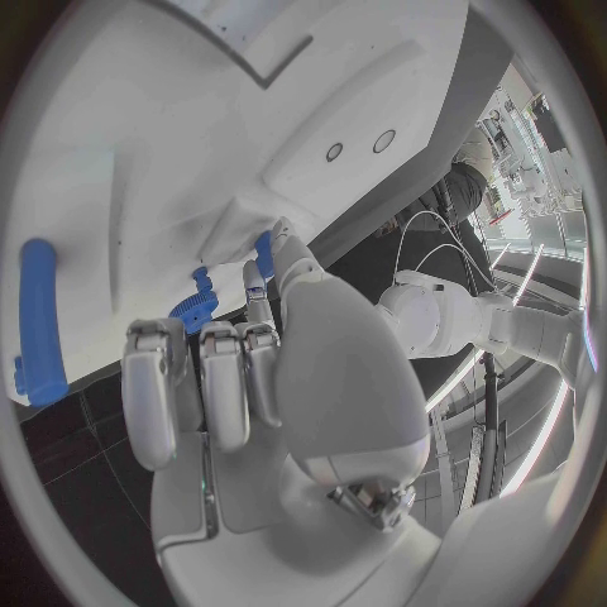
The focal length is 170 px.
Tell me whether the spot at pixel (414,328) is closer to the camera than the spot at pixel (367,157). No
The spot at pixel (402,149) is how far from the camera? Somewhere near 5.0 in.
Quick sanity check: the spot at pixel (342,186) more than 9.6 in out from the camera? No
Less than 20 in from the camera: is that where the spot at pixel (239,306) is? Yes
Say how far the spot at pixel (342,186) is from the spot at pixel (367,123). Looks like 2.5 in.
